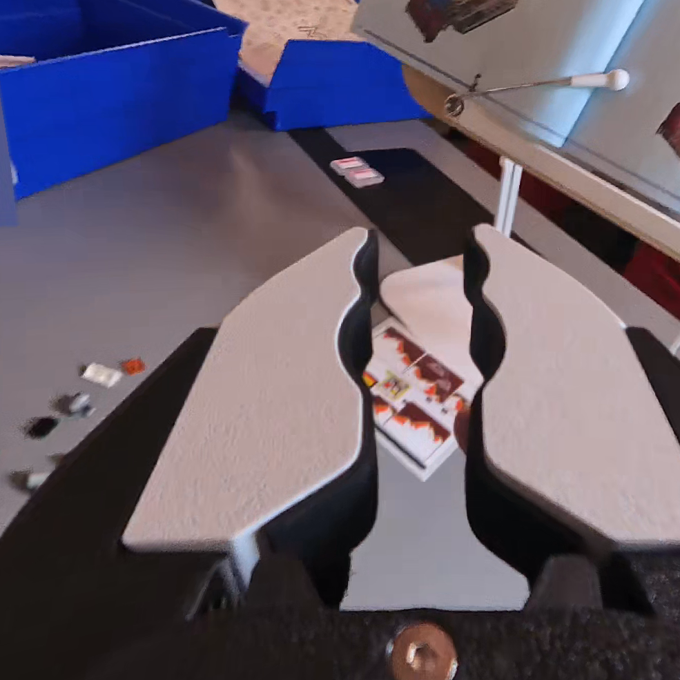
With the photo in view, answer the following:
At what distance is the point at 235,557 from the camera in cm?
6.9

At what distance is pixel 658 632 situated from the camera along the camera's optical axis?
0.05 meters

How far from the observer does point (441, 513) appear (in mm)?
300

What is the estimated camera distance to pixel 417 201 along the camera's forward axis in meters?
0.53

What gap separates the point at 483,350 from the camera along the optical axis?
104 mm

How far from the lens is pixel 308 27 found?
0.64 metres

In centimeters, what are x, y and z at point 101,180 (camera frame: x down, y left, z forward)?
(-13.3, 18.4, 46.6)

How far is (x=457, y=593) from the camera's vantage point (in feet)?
0.89

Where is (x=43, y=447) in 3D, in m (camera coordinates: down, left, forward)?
(0.046, 0.135, 0.299)

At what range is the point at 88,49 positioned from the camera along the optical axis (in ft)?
2.02

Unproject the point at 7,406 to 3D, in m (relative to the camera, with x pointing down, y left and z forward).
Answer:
(0.028, 0.159, 0.312)

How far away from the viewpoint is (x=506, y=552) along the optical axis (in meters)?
0.08
